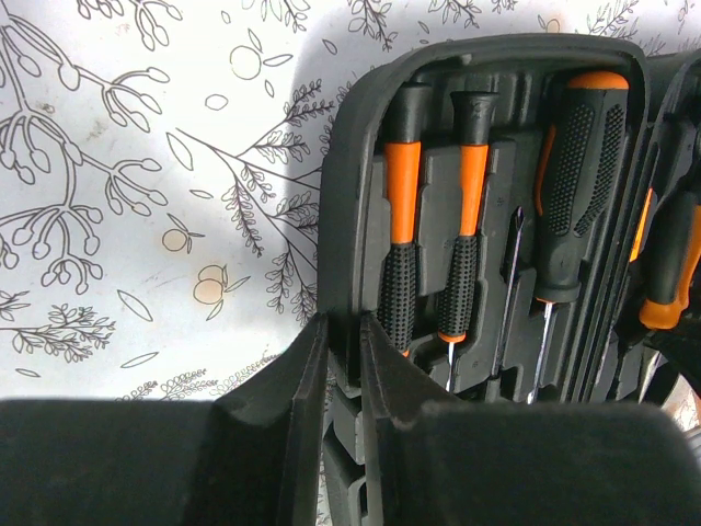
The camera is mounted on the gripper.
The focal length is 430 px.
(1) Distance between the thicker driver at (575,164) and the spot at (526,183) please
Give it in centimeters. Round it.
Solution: 2 cm
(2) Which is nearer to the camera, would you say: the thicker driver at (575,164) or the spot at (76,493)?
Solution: the spot at (76,493)
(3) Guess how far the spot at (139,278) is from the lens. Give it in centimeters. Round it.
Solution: 12 cm
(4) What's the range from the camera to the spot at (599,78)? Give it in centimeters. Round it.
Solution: 16 cm
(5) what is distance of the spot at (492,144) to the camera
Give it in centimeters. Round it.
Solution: 15 cm
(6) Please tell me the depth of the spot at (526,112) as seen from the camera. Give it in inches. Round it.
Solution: 6 in
